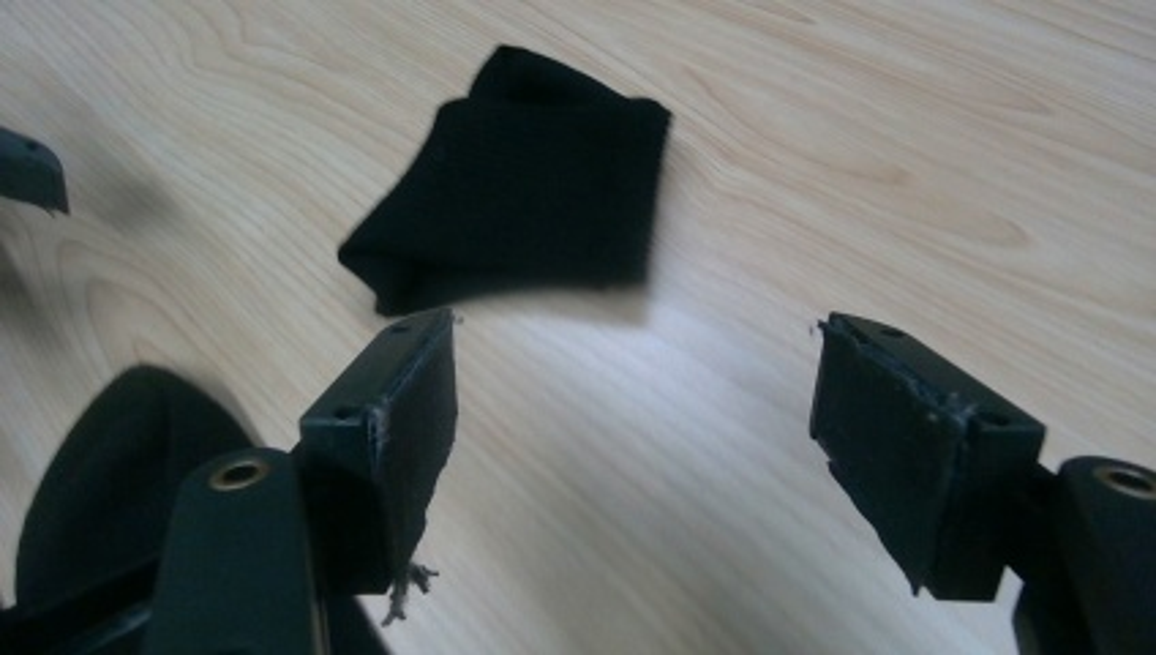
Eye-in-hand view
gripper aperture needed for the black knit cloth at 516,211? 8.8 centimeters wide.
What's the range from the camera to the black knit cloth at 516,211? I'd estimate 19.7 centimeters.
